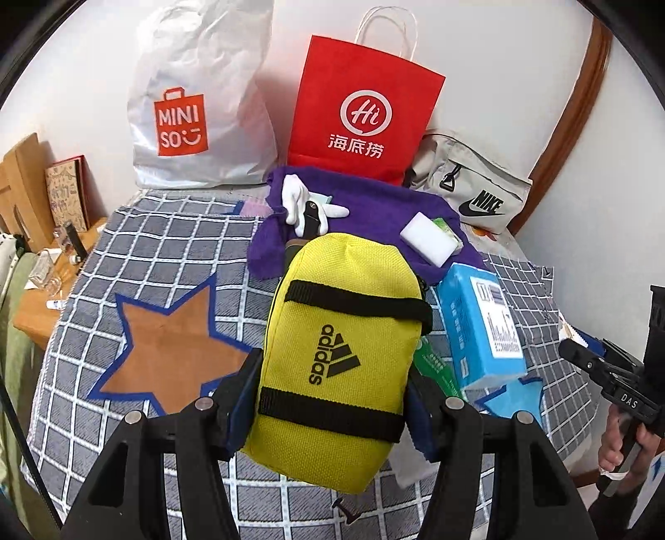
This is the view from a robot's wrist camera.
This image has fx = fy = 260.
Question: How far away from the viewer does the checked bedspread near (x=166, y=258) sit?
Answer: 27.2 centimeters

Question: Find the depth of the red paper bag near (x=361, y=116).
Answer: 34.5 centimeters

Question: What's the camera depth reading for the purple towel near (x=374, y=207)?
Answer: 43.4 centimeters

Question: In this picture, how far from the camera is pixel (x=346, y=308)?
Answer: 9.8 centimeters

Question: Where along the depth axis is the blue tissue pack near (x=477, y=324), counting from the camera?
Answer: 25.3 centimeters

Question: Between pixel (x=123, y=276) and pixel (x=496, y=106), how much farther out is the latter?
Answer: 16.6 centimeters

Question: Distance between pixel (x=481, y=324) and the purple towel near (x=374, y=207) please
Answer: 27.6 centimeters

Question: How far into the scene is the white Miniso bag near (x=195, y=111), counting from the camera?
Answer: 23.5 centimeters

